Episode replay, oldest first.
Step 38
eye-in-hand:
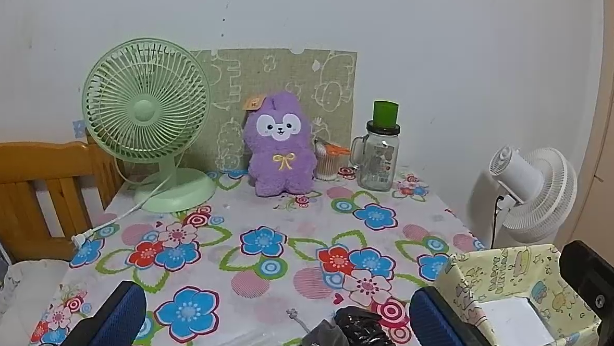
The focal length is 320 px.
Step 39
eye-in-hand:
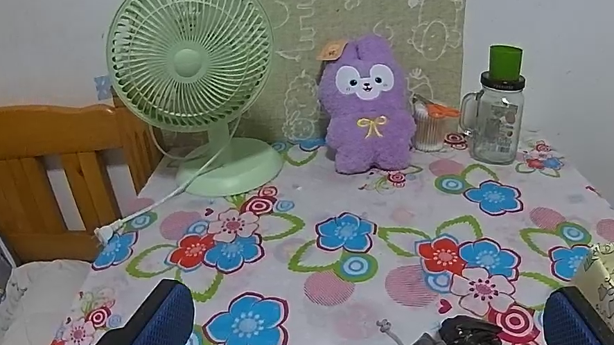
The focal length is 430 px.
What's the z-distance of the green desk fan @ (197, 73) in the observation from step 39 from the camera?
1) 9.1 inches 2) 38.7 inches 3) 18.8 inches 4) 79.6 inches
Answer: 3) 18.8 inches
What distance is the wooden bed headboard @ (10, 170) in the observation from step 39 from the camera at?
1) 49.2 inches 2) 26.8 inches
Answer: 2) 26.8 inches
